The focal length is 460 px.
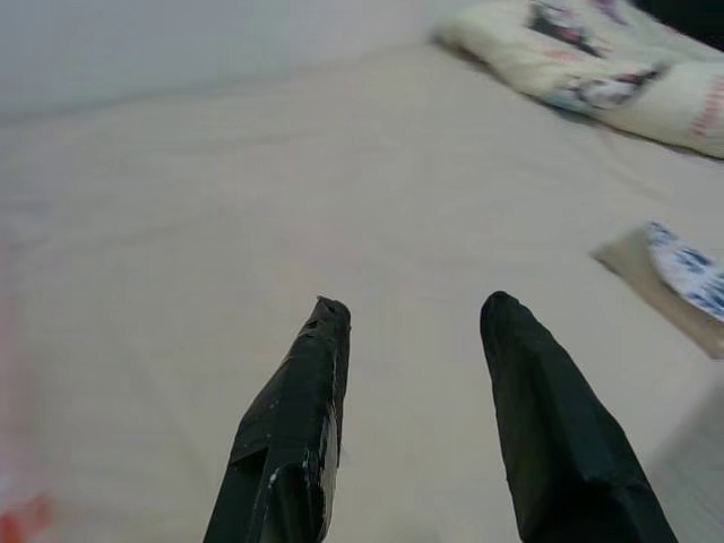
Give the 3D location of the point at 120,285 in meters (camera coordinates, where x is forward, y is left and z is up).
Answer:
(0.502, 0.269, -0.018)

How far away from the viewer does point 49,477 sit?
36.3 cm

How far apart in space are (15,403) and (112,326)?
0.334ft

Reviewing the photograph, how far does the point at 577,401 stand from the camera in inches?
2.72

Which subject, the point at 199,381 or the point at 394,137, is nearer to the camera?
the point at 199,381

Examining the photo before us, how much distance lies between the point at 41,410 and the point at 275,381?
1.419 feet

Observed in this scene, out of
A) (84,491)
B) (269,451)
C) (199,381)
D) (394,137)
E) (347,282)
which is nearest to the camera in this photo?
(269,451)

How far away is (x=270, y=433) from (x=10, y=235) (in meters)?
0.615

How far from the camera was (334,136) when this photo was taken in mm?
787

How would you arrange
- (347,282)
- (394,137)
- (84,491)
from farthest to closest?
(394,137)
(347,282)
(84,491)

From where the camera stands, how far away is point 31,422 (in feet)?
1.275

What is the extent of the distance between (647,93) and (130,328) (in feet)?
3.089

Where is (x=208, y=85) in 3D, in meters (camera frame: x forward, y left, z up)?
(0.831, 0.286, 0.333)

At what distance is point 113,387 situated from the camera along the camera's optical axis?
16.70 inches

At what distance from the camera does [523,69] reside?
3.085 ft

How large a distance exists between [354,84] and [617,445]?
915 millimetres

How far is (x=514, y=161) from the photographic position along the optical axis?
2.627ft

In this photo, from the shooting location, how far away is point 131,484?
374mm

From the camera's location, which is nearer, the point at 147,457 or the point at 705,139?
the point at 147,457

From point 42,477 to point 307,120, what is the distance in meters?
0.631

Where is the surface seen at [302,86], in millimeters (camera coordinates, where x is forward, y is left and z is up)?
(864, 120, 344)

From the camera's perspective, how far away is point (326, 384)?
72 millimetres
